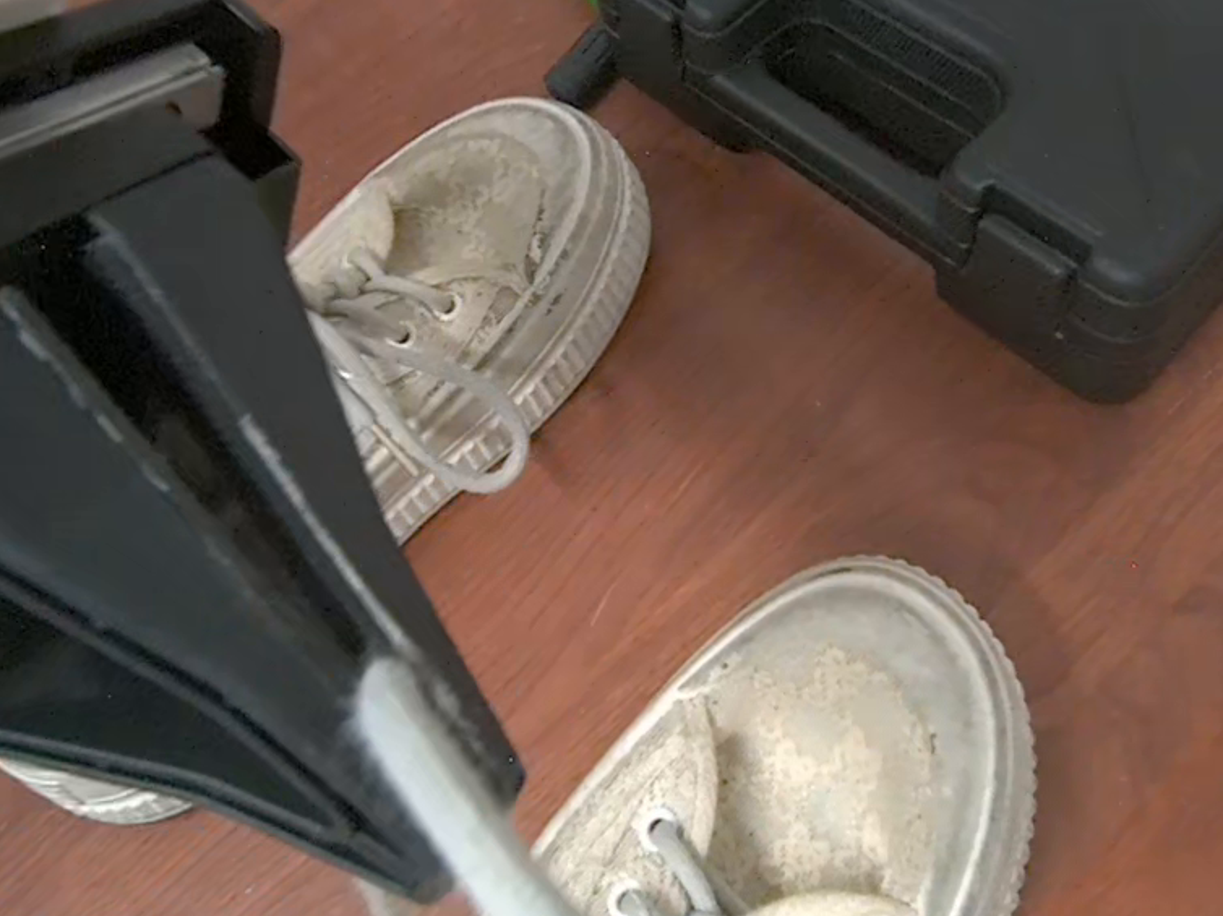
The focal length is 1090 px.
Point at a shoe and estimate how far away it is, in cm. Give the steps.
Location: (467, 273)
Edge pixels: (406, 146), (547, 415)
Span in pixels = sqrt((547 - 406)**2 + (415 - 146)**2) = 304 px
Real span ~ 9.4 cm
Depth = focal length * real span / span in pixels = 1090 * 9.4 / 304 = 33.7 cm
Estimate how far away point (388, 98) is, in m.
0.442
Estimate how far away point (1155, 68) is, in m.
0.311
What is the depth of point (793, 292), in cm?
36.2
